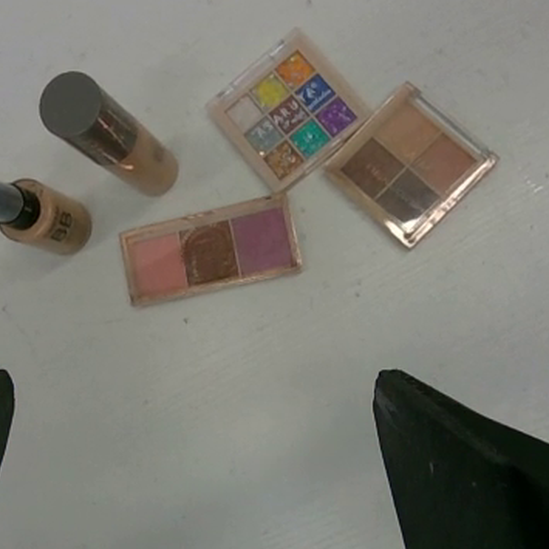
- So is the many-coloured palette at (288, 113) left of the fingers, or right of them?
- Right, as far as I can tell.
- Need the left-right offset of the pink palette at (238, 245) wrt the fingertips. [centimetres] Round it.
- 2 cm to the right, more or less.
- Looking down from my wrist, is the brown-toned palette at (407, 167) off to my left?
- No.
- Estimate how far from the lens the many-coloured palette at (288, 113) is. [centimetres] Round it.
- I'd say 35 cm.
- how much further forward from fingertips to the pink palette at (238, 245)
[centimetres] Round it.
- Close to 17 cm.
